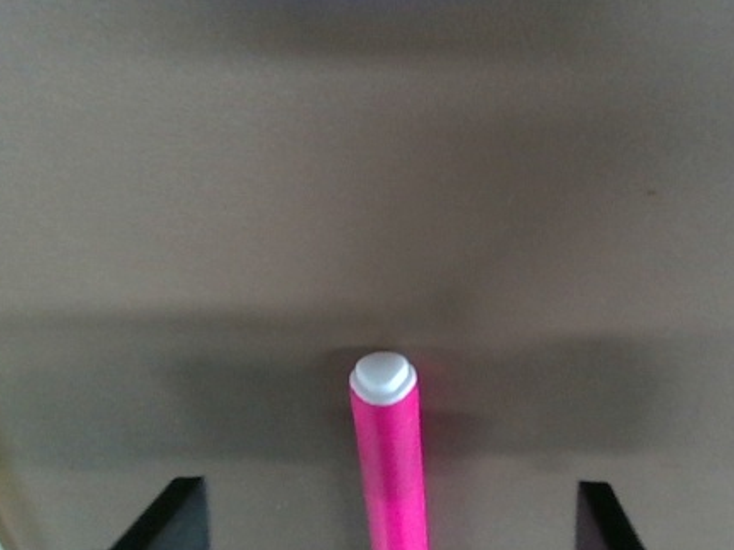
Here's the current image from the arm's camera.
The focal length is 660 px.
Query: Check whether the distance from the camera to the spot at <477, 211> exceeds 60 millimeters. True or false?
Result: True
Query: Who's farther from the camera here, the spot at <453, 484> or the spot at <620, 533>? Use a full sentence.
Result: Given the spot at <453, 484> and the spot at <620, 533>, the farther one from the lens is the spot at <453, 484>.
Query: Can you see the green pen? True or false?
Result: False
